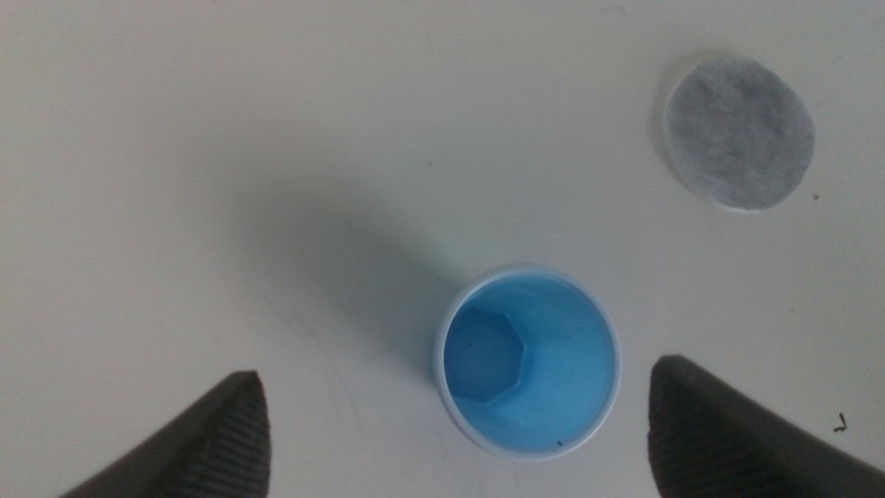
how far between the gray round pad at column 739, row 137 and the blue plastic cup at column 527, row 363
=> It's about 18 cm.
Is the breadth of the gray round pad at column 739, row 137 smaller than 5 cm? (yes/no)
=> no
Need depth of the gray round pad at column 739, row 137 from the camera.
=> About 34 cm.
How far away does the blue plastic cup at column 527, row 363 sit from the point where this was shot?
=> 30 cm, roughly.
